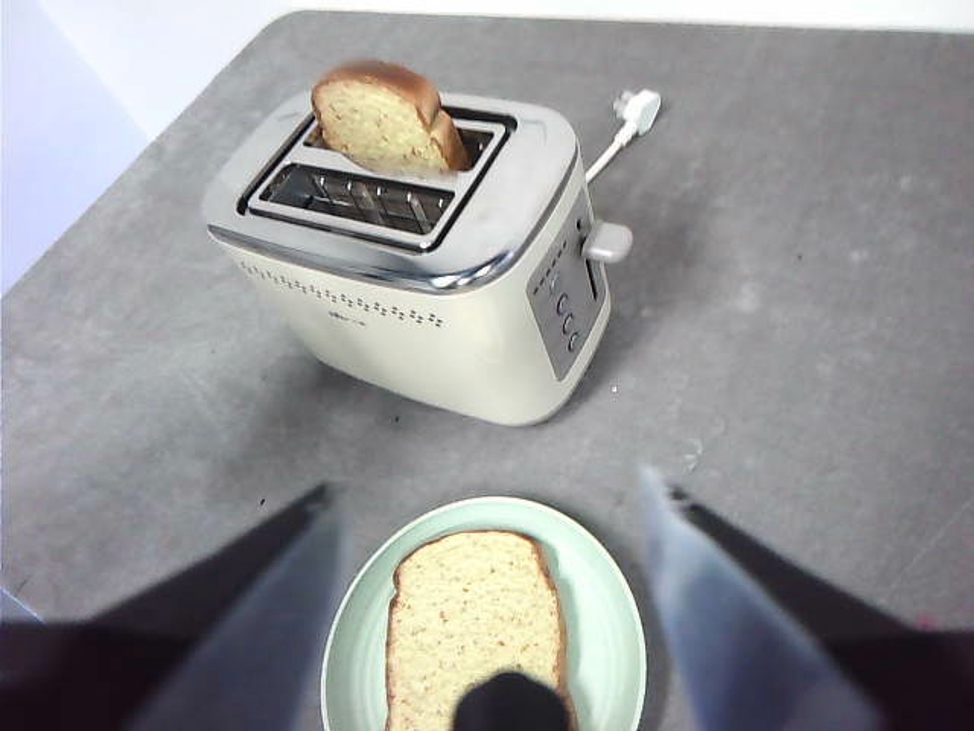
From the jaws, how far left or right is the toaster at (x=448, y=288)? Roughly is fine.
1 in to the left.
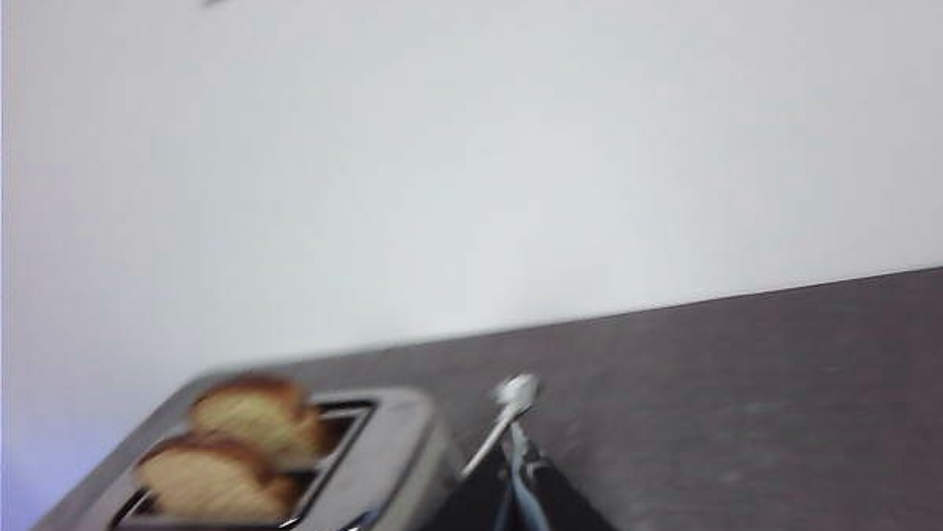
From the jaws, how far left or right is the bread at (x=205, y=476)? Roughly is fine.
8 in to the left.
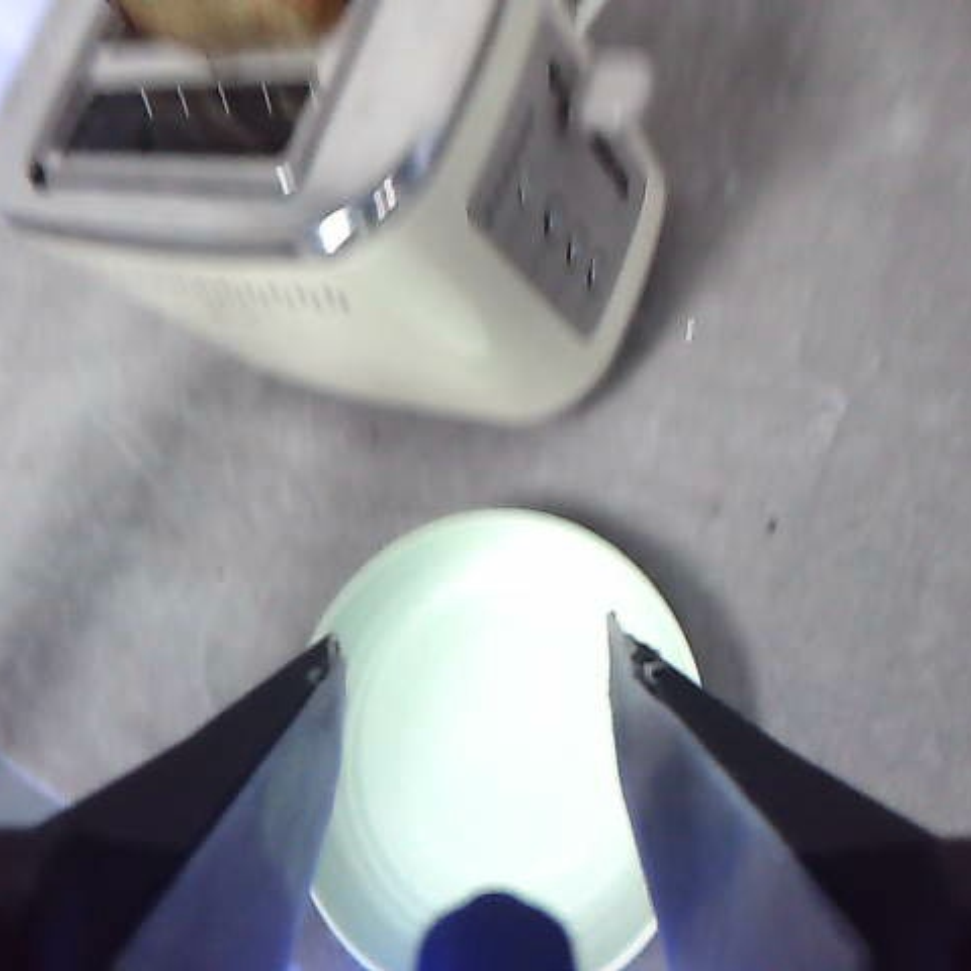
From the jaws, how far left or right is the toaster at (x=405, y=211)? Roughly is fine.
1 in to the left.
